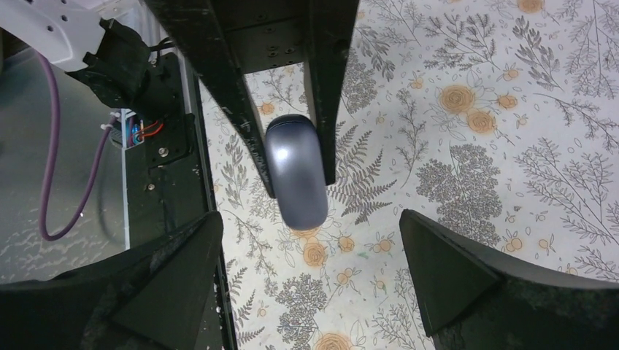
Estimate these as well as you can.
From the look of it, pixel <449, 25> is 41.7 cm from the camera.
From the look of it, pixel <173, 122> is 47.6 cm from the camera.
From the look of it, pixel <409, 311> is 32.9 cm from the camera.
